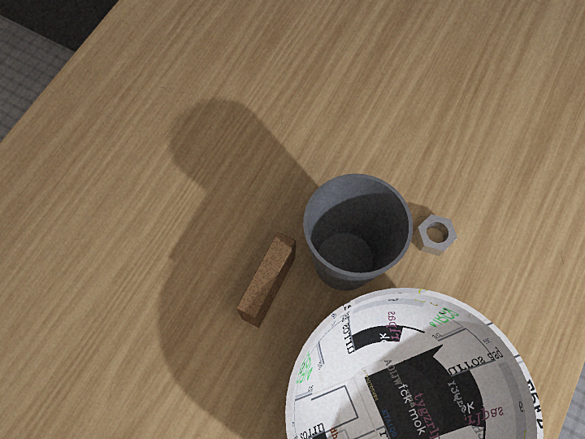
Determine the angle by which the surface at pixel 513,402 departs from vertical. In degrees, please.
11

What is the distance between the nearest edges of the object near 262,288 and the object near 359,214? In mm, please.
11

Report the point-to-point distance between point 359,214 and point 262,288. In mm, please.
109

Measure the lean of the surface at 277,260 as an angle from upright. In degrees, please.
90

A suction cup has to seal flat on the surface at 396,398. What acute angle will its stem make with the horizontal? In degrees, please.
90

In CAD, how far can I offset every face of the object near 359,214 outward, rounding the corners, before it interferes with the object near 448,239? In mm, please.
41

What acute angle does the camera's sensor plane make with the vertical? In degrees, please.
70

